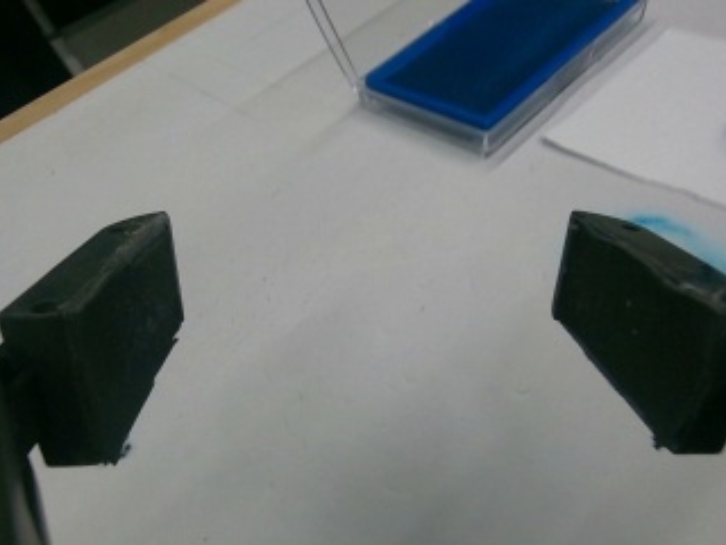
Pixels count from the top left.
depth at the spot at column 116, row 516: 15.7 centimeters
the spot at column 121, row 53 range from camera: 45.6 centimeters
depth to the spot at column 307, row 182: 24.7 centimeters
